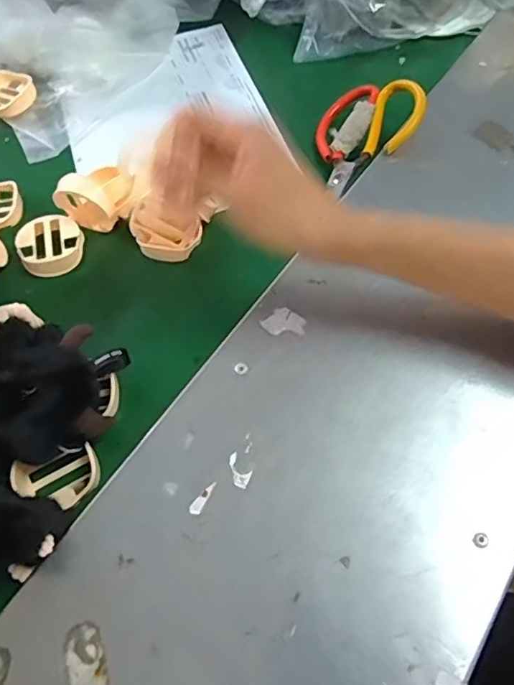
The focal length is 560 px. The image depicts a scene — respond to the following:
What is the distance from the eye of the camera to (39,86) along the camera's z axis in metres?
0.593

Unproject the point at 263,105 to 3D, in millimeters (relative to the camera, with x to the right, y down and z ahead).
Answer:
(7, -256, 589)

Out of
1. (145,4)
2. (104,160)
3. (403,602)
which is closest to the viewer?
(403,602)

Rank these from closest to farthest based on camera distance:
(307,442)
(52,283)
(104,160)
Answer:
1. (307,442)
2. (52,283)
3. (104,160)

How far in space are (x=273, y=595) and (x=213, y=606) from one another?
0.036 m

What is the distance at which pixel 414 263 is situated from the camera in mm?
366

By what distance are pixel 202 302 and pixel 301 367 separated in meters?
0.122

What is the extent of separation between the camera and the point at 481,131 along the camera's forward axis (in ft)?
1.698

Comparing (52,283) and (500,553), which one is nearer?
(500,553)

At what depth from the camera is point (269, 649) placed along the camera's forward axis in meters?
0.330

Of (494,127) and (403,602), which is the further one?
(494,127)

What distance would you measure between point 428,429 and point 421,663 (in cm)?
13.8

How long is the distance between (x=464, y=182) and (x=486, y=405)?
0.690 feet

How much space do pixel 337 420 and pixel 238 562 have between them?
11.3 cm

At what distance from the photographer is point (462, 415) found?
39.0 cm

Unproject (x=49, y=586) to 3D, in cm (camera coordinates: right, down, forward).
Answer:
(-12.6, 14.8, 34.7)

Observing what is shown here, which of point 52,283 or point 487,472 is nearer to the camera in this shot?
point 487,472

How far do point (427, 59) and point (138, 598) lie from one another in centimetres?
62.2

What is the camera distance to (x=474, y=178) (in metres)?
0.487

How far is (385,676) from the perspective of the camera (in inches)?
12.60

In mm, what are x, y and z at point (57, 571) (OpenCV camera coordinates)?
(-123, 141, 352)

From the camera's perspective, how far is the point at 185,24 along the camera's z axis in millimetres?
644

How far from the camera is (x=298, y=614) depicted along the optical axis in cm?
33.7
